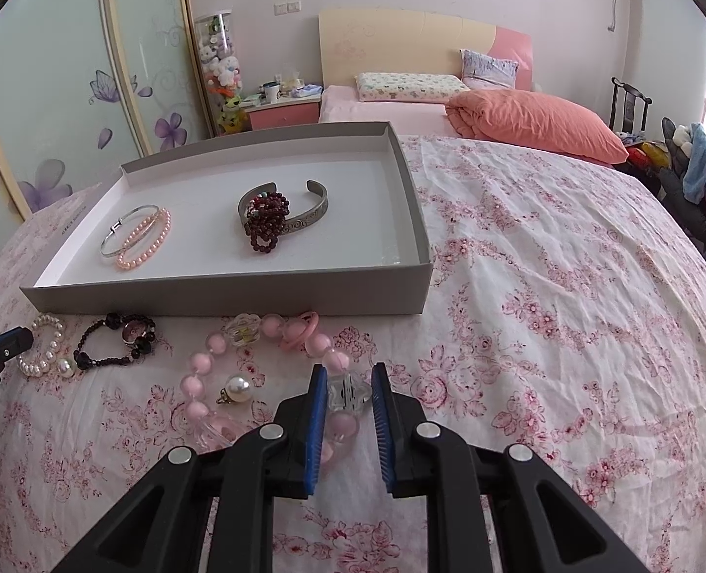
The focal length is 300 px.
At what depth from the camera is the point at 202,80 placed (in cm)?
158.0

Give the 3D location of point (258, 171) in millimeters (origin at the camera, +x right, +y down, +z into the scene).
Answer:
(-90, -111, 267)

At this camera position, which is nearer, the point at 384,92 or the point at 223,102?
the point at 384,92

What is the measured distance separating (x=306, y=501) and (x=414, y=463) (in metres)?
0.057

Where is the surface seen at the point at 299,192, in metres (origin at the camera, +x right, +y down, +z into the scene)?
(-0.043, -0.076, 0.234)

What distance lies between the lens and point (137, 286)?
13.2 cm

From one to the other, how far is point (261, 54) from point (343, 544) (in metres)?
2.296

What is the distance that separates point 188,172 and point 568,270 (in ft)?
1.191

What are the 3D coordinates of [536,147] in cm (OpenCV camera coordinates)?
(64.6, -49.6, 84.7)

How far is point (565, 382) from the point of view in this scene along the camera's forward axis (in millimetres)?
118

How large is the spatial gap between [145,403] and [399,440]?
0.128 m

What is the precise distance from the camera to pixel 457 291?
0.526 feet

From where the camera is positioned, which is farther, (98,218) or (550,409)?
(98,218)

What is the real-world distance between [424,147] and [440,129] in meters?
1.029

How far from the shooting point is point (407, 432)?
3.06 inches

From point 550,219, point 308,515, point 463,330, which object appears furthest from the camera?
point 550,219

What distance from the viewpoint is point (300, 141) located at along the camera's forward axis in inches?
10.80

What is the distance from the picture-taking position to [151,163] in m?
0.277

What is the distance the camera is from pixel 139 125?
1.082m

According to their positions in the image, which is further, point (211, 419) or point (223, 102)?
point (223, 102)

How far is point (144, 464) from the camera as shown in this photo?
9.9 cm

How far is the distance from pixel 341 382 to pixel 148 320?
4.72 inches

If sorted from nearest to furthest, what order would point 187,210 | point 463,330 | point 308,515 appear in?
point 308,515 < point 463,330 < point 187,210
